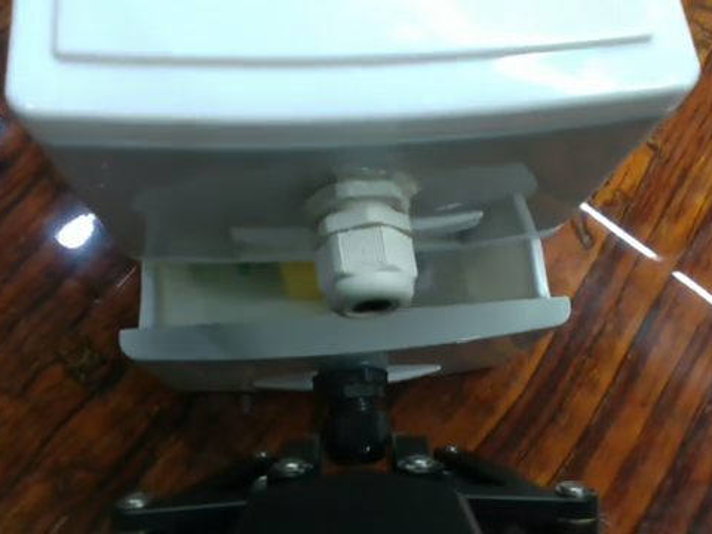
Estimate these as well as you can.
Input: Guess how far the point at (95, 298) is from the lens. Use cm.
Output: 33.5 centimetres
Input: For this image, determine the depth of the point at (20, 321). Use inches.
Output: 13.0 inches
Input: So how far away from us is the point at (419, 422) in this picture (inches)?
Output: 12.8 inches
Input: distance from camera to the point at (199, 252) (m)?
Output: 0.236 metres
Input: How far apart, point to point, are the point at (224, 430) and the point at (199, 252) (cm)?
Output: 11.7 centimetres
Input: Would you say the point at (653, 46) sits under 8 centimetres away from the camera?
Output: no
